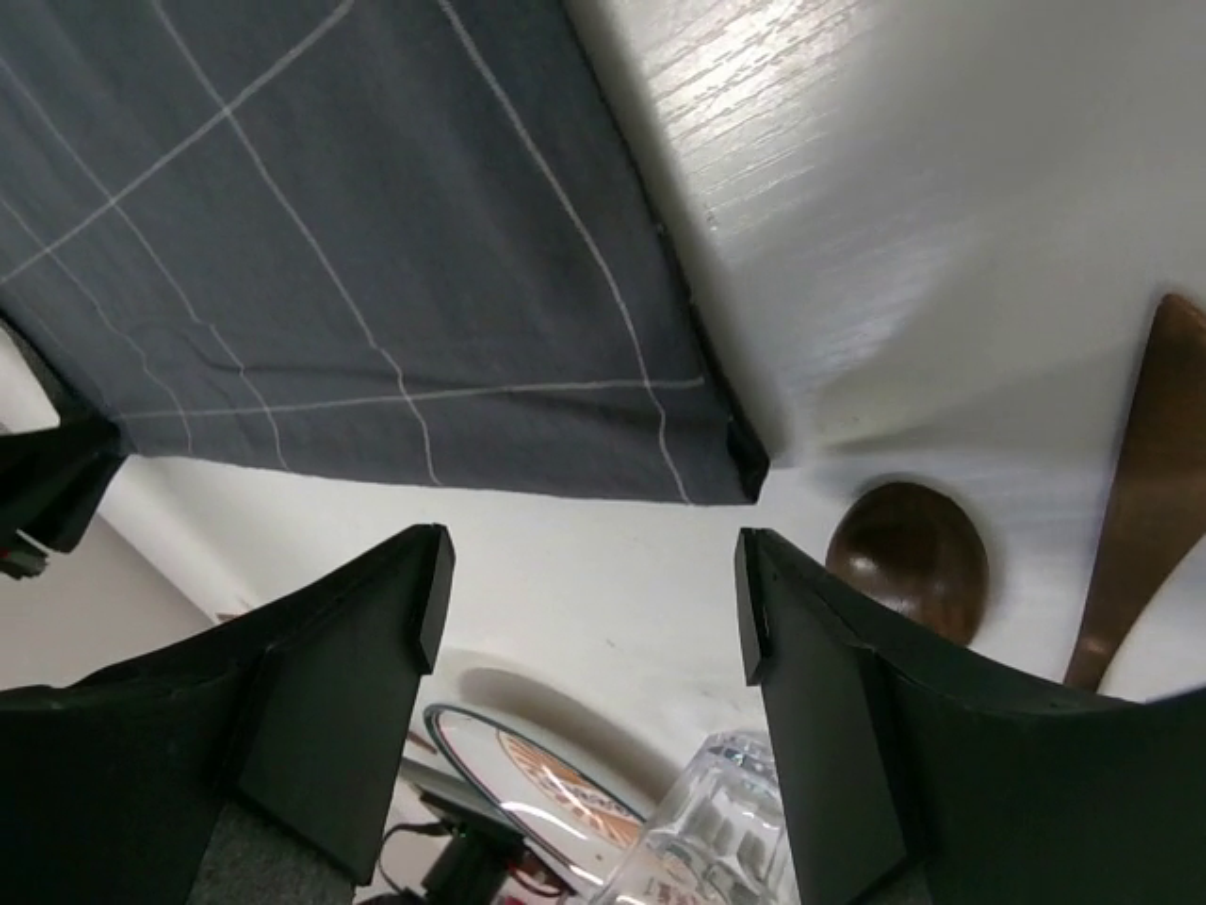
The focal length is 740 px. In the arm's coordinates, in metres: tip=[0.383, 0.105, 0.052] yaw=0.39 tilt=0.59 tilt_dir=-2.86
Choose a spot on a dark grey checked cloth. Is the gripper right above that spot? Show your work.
Dark grey checked cloth: pixel (321, 236)
Spot straight below the gripper: (666, 453)
Offset right in the picture ~ -0.105 m
Offset up in the picture ~ 0.020 m
Picture right, in the arm's axes = (cos(yaw), sin(yaw)) = (cos(0.39), sin(0.39)) = (0.925, 0.380)
Picture up, in the arm's axes = (-sin(yaw), cos(yaw)) = (-0.380, 0.925)
Move = offset right * picture right + offset up * picture up = -0.105 * (0.925, 0.380) + 0.020 * (-0.380, 0.925) = (-0.105, -0.021) m
Target = tip + move = (0.383, 0.105) + (-0.105, -0.021) = (0.278, 0.084) m
Length of the move = sqrt((-0.105)**2 + (-0.021)**2) = 0.107 m
Lined up (within 0.02 m)? 0.107 >= 0.02, so no
